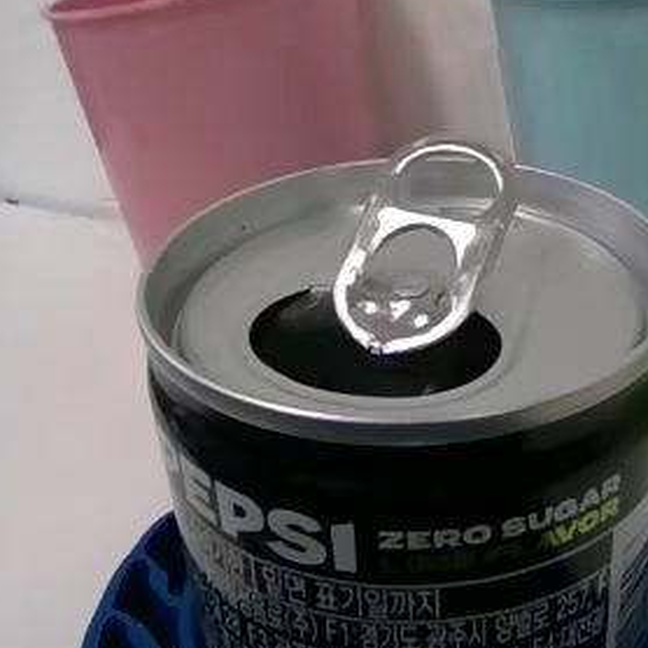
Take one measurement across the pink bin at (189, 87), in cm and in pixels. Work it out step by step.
Physical span ≈ 14.7 cm
Opposite edges: (94, 134), (359, 30)
Span in the image = √((359 - 94)² + (134 - 30)²) = 285 px
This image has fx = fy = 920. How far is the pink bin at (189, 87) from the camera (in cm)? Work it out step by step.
Depth = focal length · physical span / span in the image = 920 · 14.7 / 285 = 47.5 cm
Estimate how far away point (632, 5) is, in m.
0.257
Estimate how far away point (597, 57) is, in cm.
27.2
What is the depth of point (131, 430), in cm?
50.7
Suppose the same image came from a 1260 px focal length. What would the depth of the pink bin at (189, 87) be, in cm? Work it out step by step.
Depth = focal length · physical span / span in the image = 1260 · 14.7 / 285 = 65.0 cm
